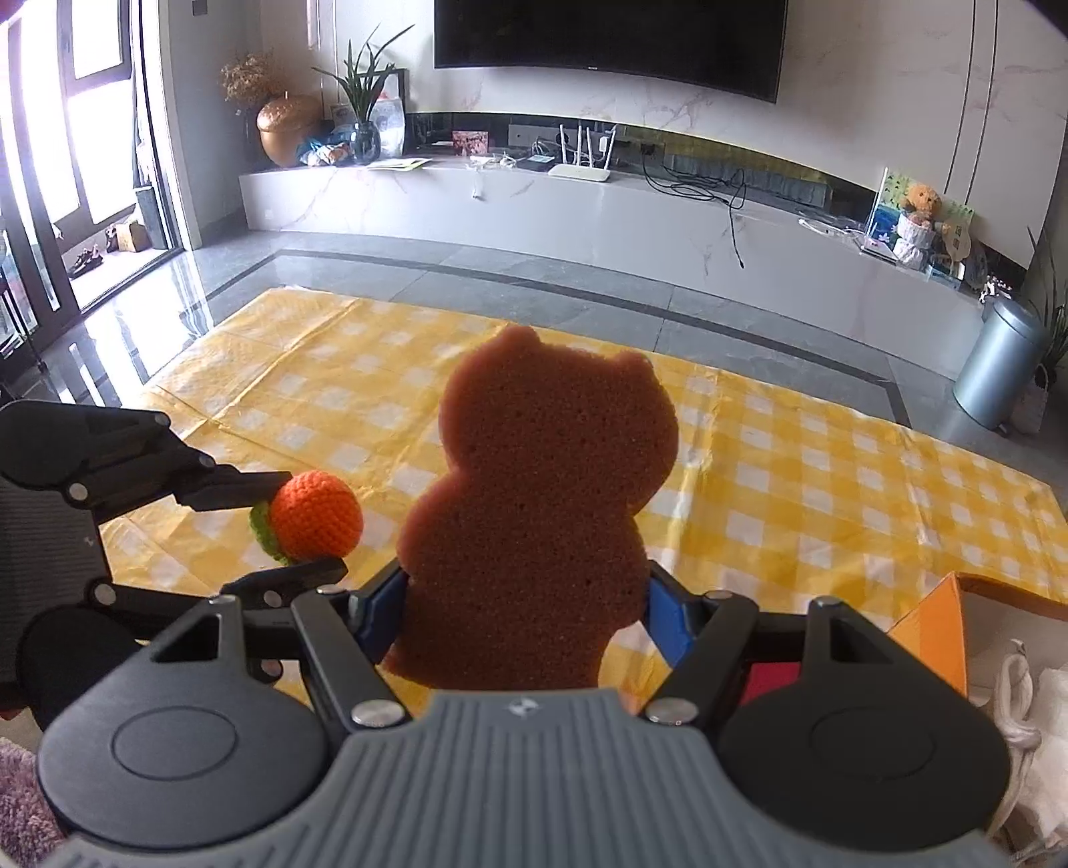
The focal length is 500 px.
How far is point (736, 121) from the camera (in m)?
1.319
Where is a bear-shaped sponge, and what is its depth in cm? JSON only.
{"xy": [520, 553], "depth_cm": 11.6}
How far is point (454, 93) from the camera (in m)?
1.605
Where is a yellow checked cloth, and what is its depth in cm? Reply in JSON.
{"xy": [787, 499], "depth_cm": 36.8}
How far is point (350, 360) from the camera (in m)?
0.489
